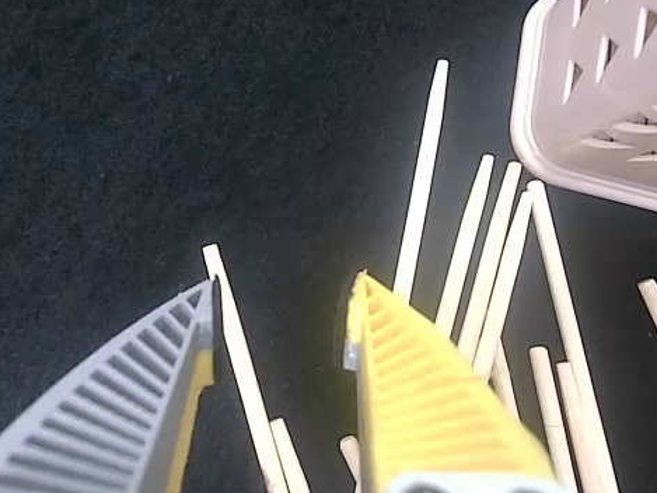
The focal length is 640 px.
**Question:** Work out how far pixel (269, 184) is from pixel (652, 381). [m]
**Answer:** around 0.140 m

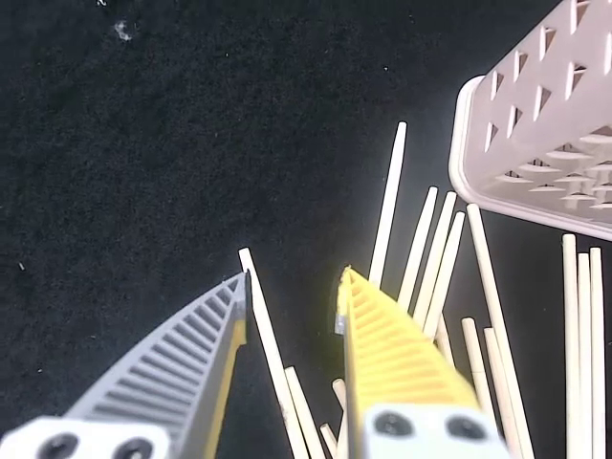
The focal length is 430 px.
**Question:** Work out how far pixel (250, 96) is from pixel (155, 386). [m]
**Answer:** around 0.168 m

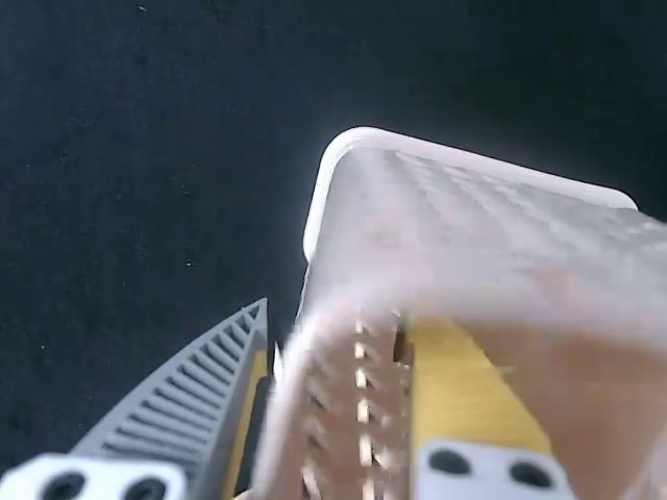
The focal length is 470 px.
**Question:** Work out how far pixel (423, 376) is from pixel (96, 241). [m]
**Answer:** around 0.188 m

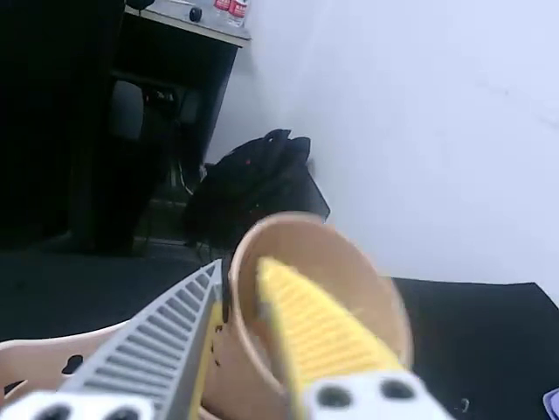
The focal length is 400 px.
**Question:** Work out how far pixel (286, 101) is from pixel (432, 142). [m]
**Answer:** around 0.797 m

